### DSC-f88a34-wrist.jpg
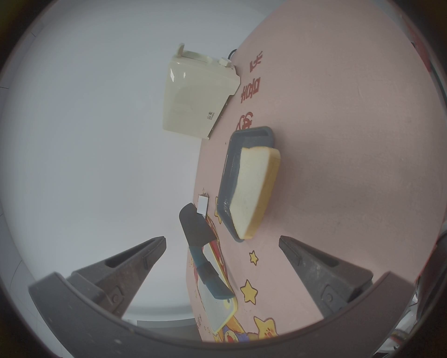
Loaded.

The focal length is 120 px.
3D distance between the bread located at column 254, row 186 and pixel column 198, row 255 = 18.1 cm
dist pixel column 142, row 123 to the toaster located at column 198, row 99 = 30.8 cm
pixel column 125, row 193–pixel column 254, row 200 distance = 55.9 cm
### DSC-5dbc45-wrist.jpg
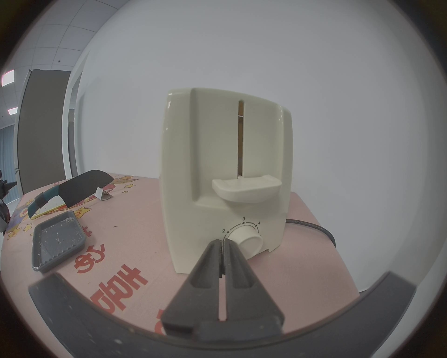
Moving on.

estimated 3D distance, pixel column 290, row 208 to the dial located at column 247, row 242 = 19.4 cm
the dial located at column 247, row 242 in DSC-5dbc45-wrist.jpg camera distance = 8.6 cm
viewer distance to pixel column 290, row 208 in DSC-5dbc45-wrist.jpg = 23.3 cm
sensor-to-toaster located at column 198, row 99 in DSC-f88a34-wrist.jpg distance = 25.4 cm
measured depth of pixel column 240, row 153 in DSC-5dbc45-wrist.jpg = 9.0 cm
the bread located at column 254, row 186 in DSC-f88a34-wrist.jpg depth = 12.1 cm
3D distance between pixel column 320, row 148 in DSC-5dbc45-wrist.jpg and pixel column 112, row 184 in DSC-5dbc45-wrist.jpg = 71.6 cm
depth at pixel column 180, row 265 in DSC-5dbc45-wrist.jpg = 9.3 cm
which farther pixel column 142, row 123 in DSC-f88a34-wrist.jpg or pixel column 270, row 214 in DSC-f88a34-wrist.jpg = Pixel column 142, row 123 in DSC-f88a34-wrist.jpg
